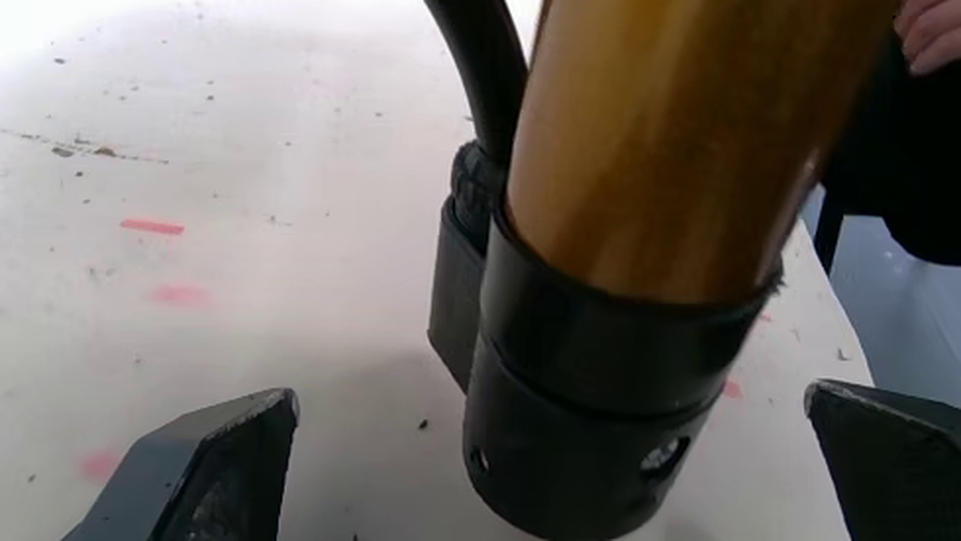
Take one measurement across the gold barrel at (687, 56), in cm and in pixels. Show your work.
Physical size ≈ 2.4 cm
Opposite edges: (539, 26), (856, 90)
Apparent size = √((856 − 539)² + (90 − 26)²) = 323 px
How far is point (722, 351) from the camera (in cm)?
7.2
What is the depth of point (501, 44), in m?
0.07
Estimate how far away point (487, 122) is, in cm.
7.8
